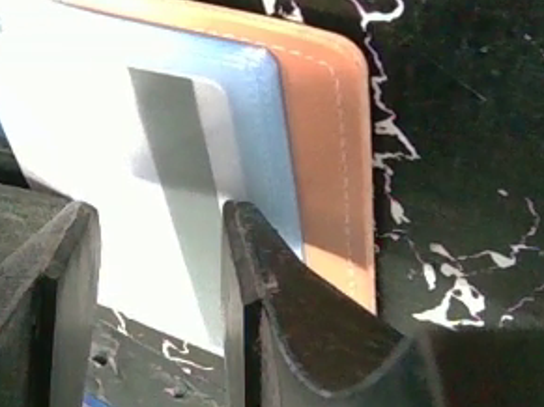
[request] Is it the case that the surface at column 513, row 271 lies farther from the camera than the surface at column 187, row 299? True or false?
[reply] False.
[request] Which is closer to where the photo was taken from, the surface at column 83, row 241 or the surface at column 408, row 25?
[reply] surface at column 408, row 25
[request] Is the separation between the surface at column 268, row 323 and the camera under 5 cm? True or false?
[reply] False.
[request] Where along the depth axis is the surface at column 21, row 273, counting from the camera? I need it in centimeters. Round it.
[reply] 10
